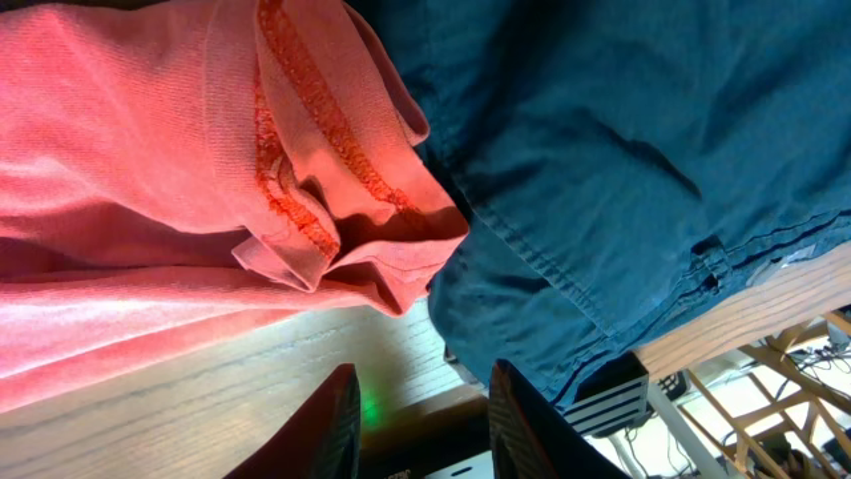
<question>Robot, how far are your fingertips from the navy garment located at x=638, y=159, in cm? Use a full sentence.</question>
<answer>The separation between the fingertips and the navy garment located at x=638, y=159 measures 11.1 cm.</answer>
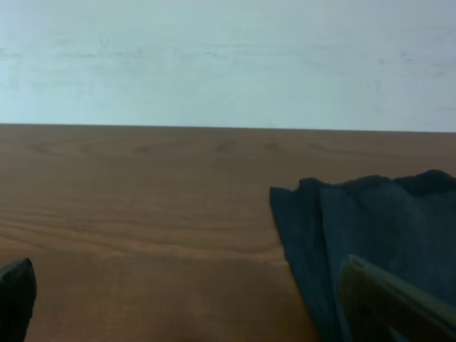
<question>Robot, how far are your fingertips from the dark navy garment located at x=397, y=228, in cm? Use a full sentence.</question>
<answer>The separation between the fingertips and the dark navy garment located at x=397, y=228 measures 32.9 cm.</answer>
